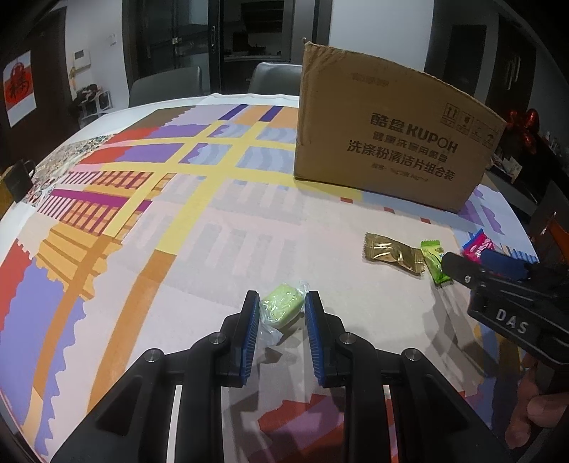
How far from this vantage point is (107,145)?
34.6 cm

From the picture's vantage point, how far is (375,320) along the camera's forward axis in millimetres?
139

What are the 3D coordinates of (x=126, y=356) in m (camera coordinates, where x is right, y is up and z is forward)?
(-0.109, -0.080, 0.109)

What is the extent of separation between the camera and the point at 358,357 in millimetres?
62

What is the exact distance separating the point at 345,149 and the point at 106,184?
1.057ft

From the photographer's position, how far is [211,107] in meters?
0.459

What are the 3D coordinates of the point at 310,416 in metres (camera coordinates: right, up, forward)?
(0.017, -0.102, 0.098)

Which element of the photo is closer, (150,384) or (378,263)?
(150,384)

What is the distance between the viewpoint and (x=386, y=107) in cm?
15.4

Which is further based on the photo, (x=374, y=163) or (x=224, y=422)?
(x=374, y=163)

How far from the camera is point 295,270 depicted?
165mm

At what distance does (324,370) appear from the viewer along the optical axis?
0.202ft

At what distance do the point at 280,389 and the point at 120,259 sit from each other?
0.172m

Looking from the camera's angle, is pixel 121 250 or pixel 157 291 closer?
pixel 157 291

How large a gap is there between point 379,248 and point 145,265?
0.200m

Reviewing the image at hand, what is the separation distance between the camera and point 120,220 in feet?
0.630

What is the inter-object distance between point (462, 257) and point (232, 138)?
0.339m

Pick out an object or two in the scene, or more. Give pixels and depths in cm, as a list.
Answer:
- green cake [283, 308]: 11.0 cm
